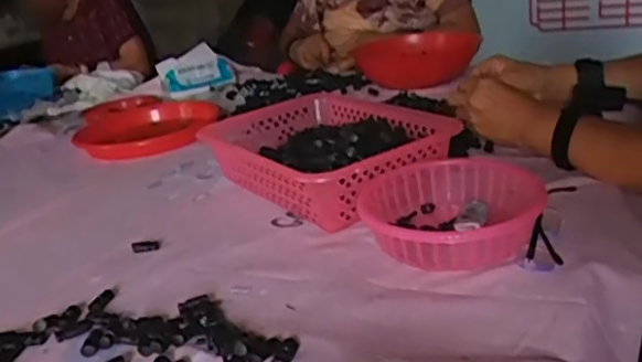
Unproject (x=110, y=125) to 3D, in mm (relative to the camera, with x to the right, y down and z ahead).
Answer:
(-383, -102, 1179)

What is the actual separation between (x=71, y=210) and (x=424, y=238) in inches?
19.04

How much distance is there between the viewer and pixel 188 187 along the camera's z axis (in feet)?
2.740

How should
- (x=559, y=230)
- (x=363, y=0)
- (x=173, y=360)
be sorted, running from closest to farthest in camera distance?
1. (x=173, y=360)
2. (x=559, y=230)
3. (x=363, y=0)

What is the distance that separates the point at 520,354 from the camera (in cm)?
44.2

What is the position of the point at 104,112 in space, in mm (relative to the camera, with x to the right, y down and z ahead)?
(-413, -131, 1233)

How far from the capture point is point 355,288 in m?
0.542

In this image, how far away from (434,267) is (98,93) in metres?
1.054

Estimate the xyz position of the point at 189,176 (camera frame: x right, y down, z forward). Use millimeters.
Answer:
(-178, -7, 875)

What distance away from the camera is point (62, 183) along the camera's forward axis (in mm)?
910

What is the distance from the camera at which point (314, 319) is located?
1.670ft

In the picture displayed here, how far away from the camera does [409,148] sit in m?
0.644

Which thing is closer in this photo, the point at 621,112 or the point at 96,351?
the point at 96,351

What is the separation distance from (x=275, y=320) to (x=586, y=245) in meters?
0.273

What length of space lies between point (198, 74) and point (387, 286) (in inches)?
34.87

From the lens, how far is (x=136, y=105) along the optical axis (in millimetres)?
1236

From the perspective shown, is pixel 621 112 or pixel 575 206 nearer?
pixel 575 206

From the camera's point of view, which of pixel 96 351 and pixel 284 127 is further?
pixel 284 127

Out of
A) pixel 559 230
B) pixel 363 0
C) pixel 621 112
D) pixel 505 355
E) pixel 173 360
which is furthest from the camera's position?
pixel 363 0

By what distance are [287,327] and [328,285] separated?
65 millimetres

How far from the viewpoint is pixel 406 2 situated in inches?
52.43

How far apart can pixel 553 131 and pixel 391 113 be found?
189 mm

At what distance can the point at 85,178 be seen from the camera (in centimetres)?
91.0
